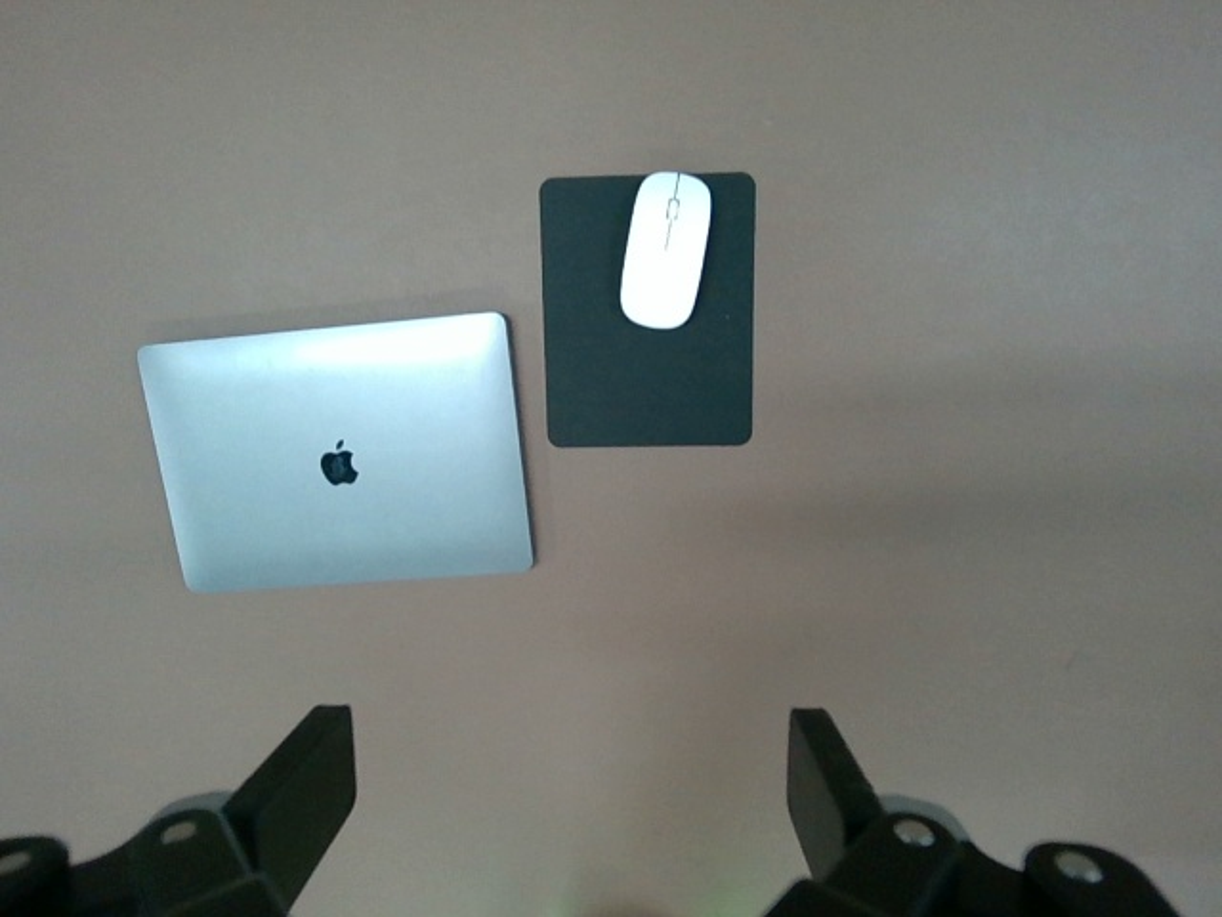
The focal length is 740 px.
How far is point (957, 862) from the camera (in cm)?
10.0
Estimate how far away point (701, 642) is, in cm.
63.3
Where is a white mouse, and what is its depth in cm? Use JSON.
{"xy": [673, 211], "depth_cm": 54.3}
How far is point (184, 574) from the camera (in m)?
0.634
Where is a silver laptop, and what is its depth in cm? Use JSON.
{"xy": [333, 453], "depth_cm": 60.4}
